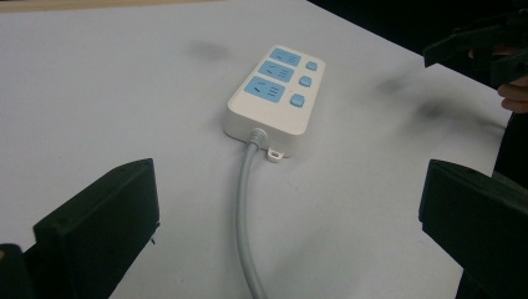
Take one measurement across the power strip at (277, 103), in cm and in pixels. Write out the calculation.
True size ~ 6.8 cm
Opposite edges: (238, 89), (308, 114)
Size in pixels = sqrt((308 - 238)**2 + (114 - 89)**2) = 74 px
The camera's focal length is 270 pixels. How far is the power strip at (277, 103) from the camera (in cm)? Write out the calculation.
Distance from the camera = focal length * true size / size in pixels = 270 * 6.8 / 74 = 24.8 cm
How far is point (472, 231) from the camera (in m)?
0.068
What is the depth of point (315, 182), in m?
0.225
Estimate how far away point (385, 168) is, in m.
0.258
